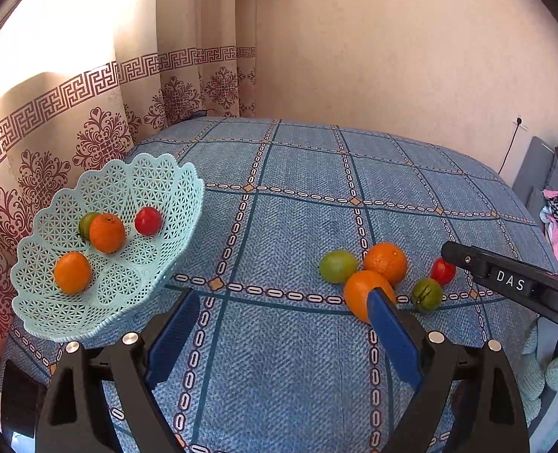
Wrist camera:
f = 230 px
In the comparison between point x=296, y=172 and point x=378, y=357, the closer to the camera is point x=378, y=357.
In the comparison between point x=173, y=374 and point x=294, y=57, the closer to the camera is point x=173, y=374.
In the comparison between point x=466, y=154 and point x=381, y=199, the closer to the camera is point x=381, y=199.
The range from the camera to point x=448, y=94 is 0.768 m.
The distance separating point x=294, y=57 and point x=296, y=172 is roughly 0.885 m.
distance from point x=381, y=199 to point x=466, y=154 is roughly 1.196 m
